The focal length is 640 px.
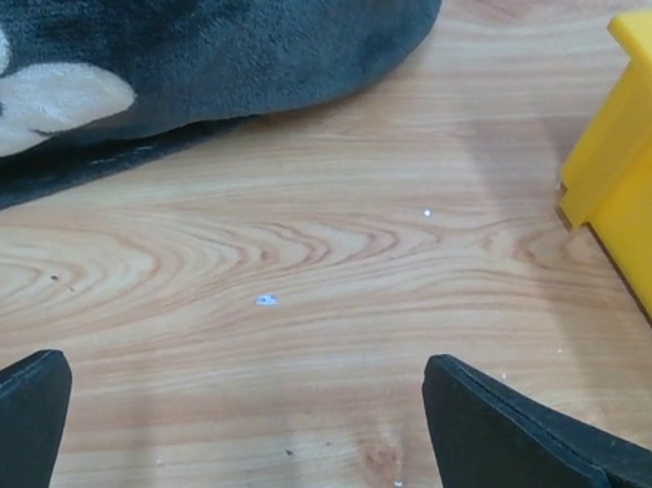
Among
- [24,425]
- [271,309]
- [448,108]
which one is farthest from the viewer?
[448,108]

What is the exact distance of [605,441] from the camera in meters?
0.098

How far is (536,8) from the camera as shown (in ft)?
1.241

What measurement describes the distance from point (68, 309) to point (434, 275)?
14.7cm

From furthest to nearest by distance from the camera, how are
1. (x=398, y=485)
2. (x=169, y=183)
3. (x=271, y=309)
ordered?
(x=169, y=183) → (x=271, y=309) → (x=398, y=485)

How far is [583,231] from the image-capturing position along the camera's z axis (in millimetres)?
285

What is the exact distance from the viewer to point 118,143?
278 millimetres

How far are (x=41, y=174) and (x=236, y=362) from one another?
121 mm

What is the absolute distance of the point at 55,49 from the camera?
19.4 centimetres

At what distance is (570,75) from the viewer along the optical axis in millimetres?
346

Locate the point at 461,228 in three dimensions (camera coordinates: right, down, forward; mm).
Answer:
(56, -6, 280)

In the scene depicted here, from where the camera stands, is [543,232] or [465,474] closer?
[465,474]

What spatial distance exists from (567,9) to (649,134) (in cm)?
17.3

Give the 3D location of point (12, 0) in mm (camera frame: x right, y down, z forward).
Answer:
(-91, -71, 177)

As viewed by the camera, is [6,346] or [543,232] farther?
[543,232]

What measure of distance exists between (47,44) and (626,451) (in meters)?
0.186

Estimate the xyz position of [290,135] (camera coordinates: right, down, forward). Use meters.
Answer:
(-0.018, -0.051, 0.304)

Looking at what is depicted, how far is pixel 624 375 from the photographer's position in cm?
24.7

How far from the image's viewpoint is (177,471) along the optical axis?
8.13 inches

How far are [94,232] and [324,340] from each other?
0.351ft

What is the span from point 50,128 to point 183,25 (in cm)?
6.7

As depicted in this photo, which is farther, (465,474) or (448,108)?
(448,108)

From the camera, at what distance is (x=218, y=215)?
0.893 ft
